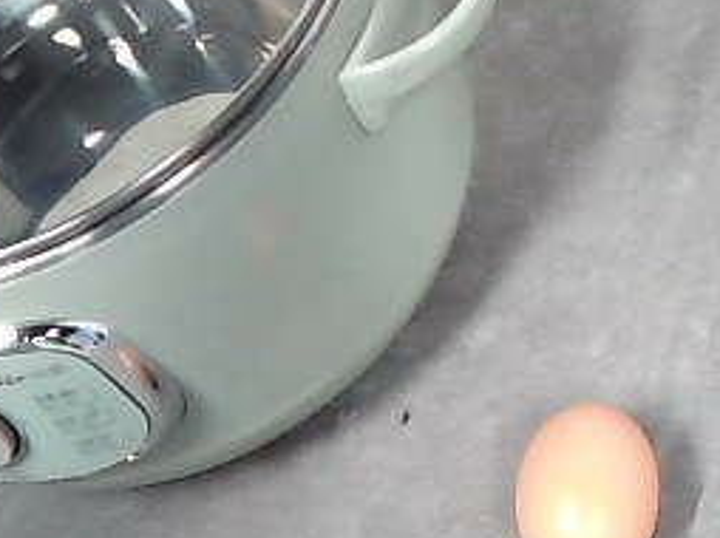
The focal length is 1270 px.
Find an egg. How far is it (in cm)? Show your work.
Location: (585, 496)
Edges: (514, 498), (661, 498)
Size in pixels = 661 - 514 = 147 px
Physical size ≈ 4.3 cm
Depth = focal length × physical size / size in pixels = 1270 × 4.3 / 147 = 37.1 cm
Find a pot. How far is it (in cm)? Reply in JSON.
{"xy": [63, 131], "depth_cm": 48.2}
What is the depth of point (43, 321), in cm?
34.3
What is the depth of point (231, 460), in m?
0.425
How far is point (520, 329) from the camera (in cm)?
44.2
